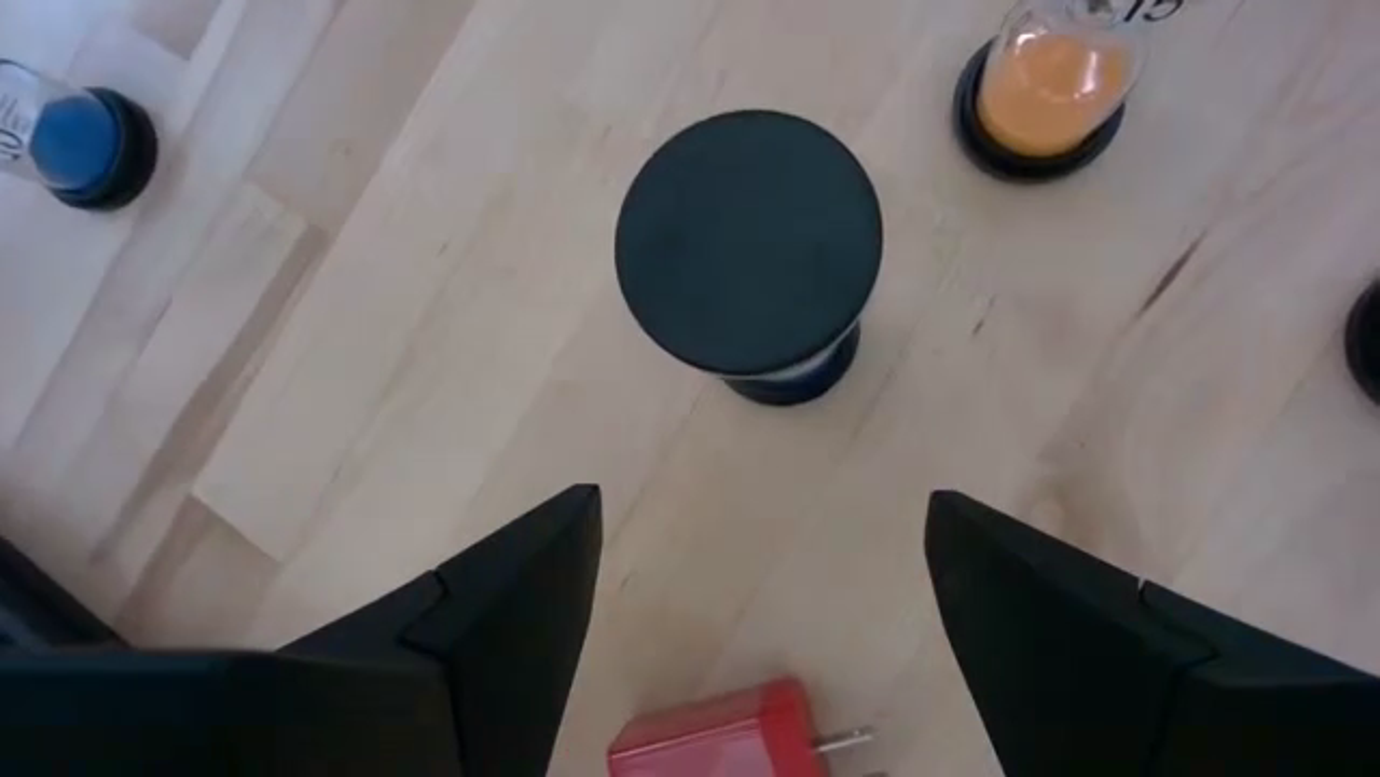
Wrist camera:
Q: What's the grasp width for the black-capped hourglass at (749, 249)?
1) 2.7 cm 2) 4.5 cm
A: 2)
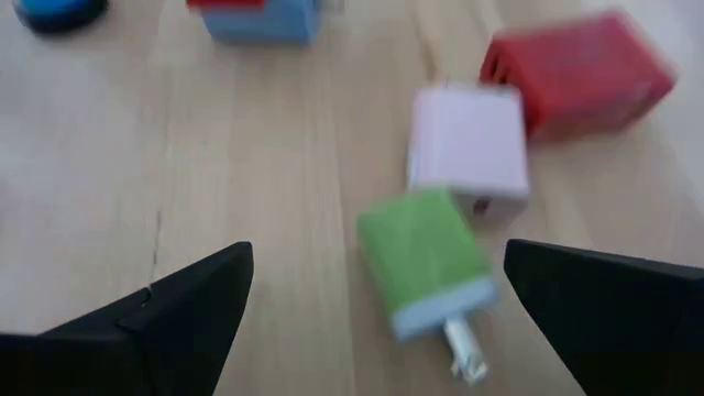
Q: What's the grasp width for the white block at (465, 140)?
1) 3.9 cm 2) 0.9 cm 3) 1.9 cm 4) 8.3 cm
A: 1)
